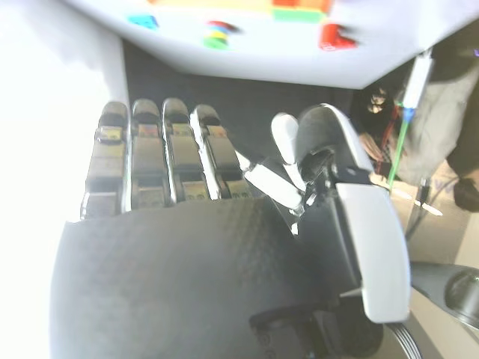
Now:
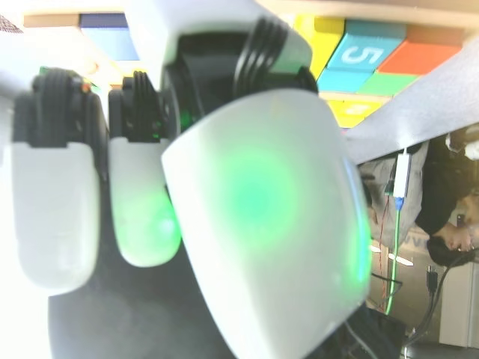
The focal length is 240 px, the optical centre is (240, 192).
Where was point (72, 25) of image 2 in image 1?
out of view
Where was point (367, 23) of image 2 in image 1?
out of view
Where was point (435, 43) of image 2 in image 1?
out of view
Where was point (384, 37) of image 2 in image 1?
out of view
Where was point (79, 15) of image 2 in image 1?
out of view
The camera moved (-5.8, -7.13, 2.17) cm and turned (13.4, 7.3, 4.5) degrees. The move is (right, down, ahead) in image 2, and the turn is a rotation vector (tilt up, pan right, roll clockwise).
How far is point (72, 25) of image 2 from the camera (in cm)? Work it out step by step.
Match in image 1: out of view, so can't triangulate
Depth ≈ 10.8 cm
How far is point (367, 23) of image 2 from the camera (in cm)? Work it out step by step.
Match in image 1: out of view, so can't triangulate
Depth ≈ 11.0 cm
